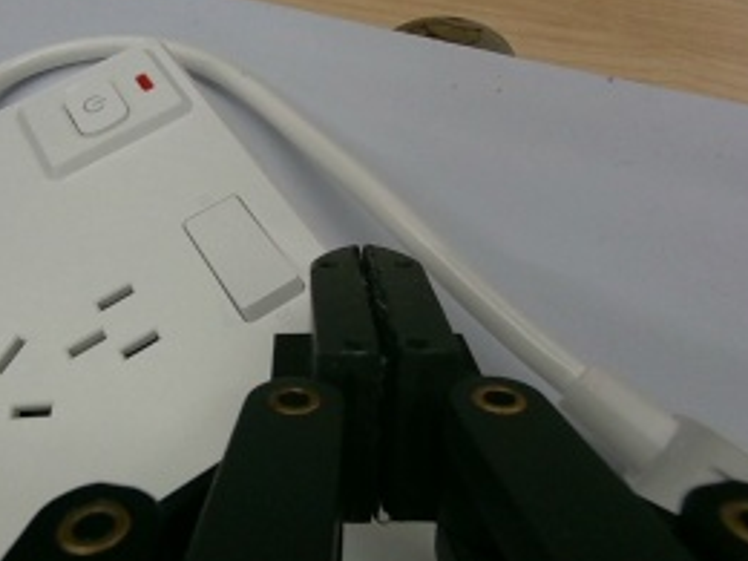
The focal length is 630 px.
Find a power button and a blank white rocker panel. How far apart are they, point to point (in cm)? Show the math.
Power button: pixel (90, 105), depth ≈ 15.5 cm
Blank white rocker panel: pixel (240, 257), depth ≈ 12.9 cm
Gap across the image ≈ 5.5 cm
Depth gap = 15.5 - 12.9 = 2.6 cm
Total distance = √(gap across the image² + depth gap²) = √(5.5² + 2.6²) = 6.1 cm
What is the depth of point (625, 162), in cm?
16.4
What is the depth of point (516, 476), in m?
0.06
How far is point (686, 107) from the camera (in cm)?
17.3
